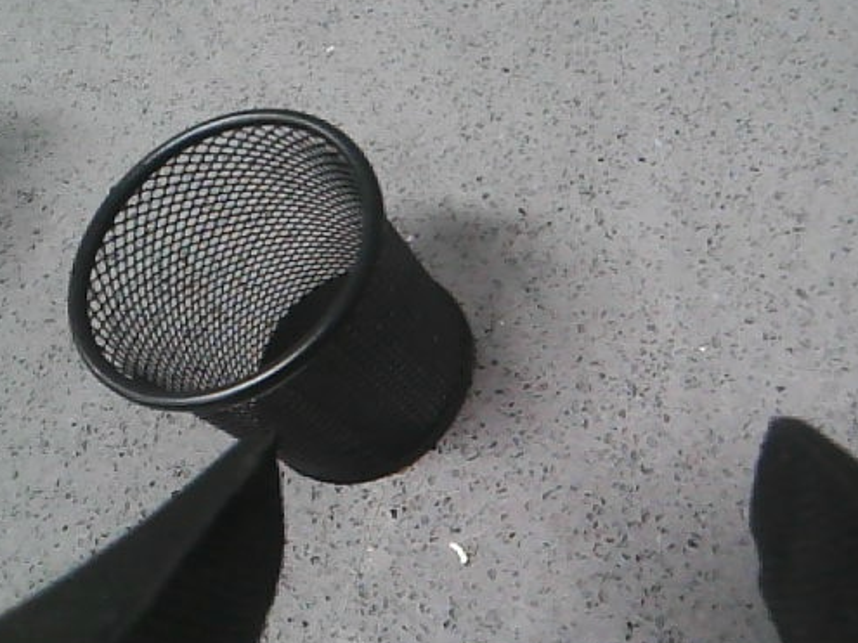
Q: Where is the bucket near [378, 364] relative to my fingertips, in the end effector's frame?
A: left by 3.9cm, down by 3.9cm, forward by 11.1cm
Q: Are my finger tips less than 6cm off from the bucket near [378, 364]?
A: no
